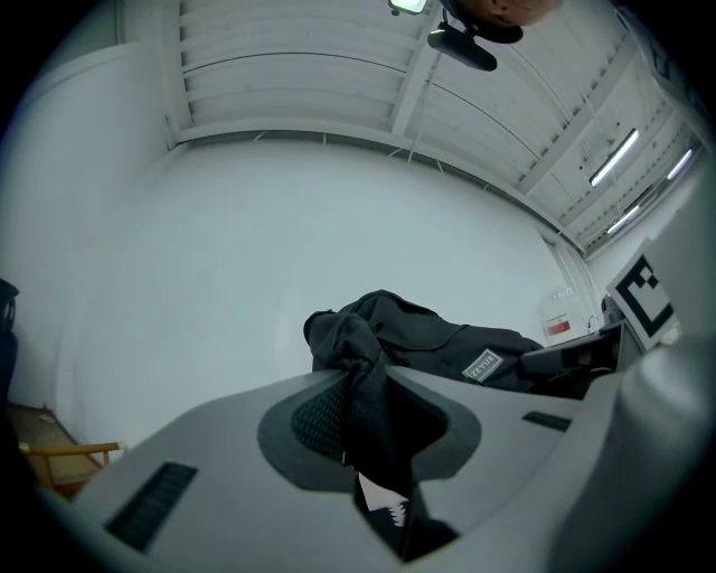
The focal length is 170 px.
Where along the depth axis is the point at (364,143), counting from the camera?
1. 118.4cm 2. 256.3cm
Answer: 1
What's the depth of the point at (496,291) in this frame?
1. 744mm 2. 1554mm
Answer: 1
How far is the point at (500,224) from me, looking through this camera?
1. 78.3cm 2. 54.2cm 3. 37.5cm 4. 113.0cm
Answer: 4
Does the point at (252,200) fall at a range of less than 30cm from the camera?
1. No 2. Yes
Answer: 1
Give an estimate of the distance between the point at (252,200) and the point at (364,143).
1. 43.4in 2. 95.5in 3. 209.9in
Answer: 1
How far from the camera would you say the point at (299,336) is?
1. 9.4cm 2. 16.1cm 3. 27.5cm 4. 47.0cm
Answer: 4
